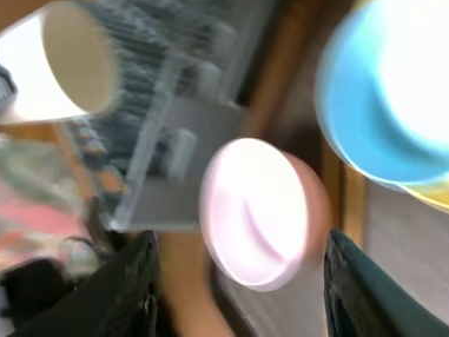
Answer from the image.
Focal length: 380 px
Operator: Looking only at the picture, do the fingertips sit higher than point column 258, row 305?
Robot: Yes.
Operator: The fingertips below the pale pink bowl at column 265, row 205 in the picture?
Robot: Yes.
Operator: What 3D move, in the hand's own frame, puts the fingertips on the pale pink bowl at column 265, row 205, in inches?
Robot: Go 1.0 inches to the right, 5.8 inches down and 8.7 inches forward.
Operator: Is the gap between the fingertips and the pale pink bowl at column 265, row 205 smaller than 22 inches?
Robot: Yes.
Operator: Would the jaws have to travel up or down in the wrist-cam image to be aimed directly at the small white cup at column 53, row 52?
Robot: Camera frame says up.
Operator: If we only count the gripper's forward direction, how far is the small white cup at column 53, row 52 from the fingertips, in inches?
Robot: 6.0 inches or so.
